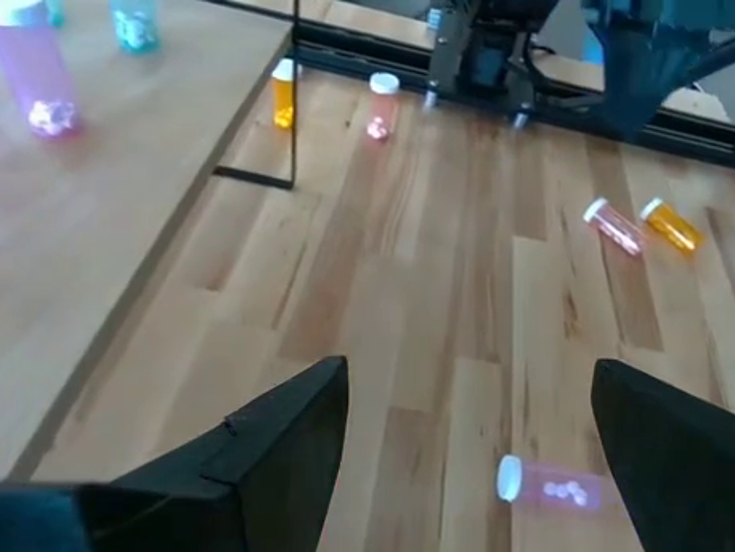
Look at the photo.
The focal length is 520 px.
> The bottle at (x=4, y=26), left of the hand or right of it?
left
